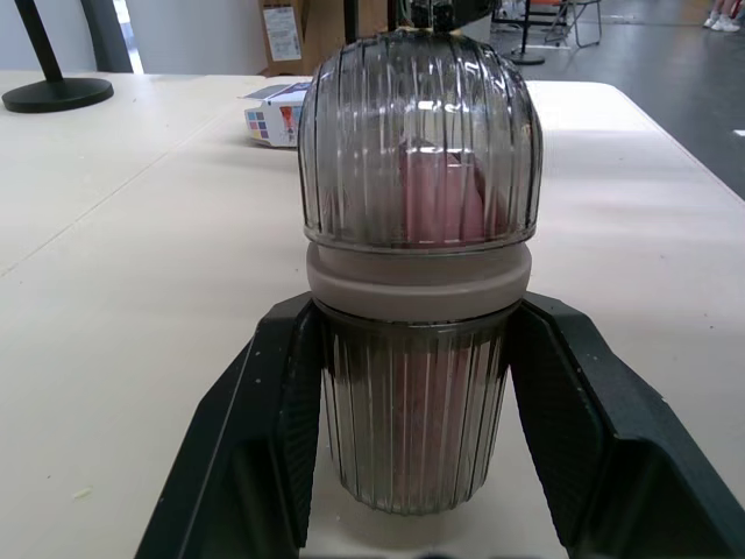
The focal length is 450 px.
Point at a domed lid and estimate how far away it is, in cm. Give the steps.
Location: (397, 192)
Edge pixels: (299, 139), (541, 145)
Size in the image = √((541 − 299)² + (145 − 139)²) = 242 px
Real size ≈ 4.2 cm
Distance from the camera = focal length × real size ÷ size in the image = 450 × 4.2 ÷ 242 = 7.8 cm
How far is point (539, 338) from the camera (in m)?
0.076
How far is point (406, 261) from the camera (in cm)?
7.3
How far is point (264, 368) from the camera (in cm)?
6.7
